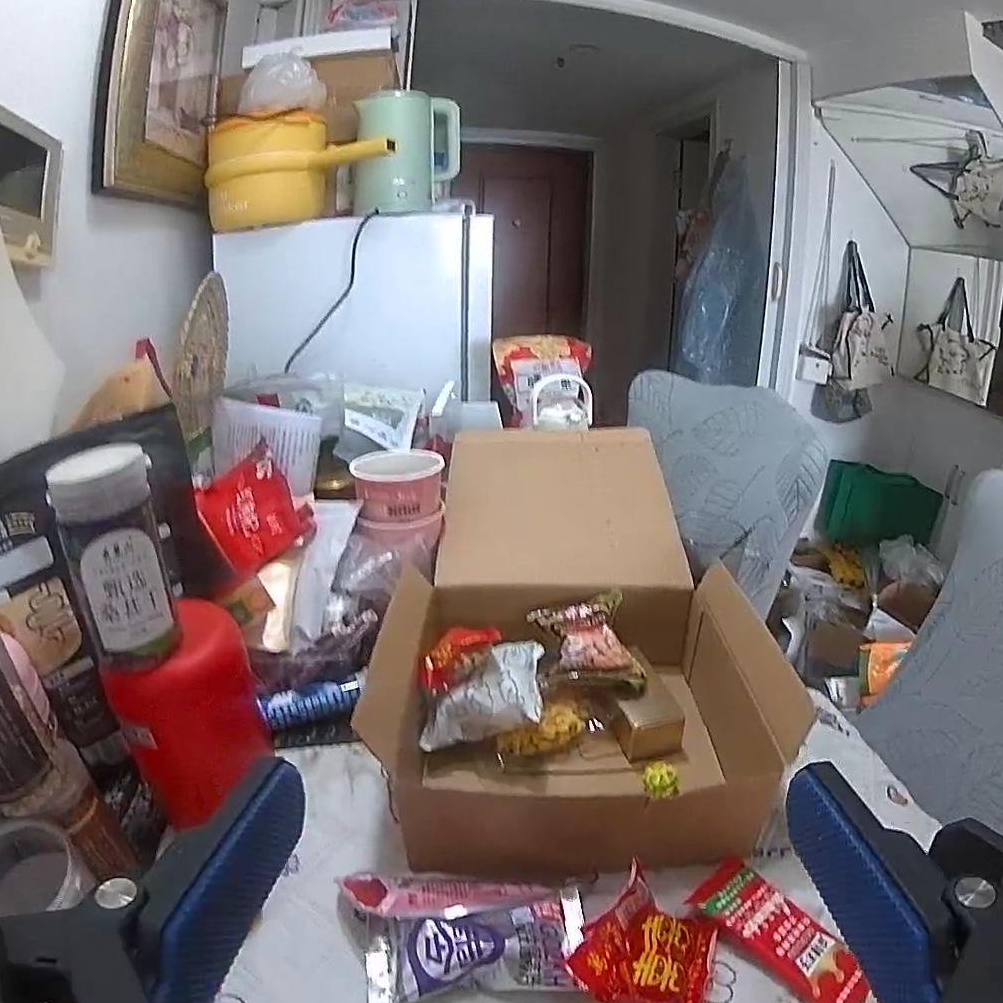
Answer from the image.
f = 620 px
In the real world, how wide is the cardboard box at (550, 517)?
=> 0.273 m
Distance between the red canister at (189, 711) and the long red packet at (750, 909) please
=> 0.355 m
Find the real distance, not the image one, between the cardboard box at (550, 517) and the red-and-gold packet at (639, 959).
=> 0.409 m
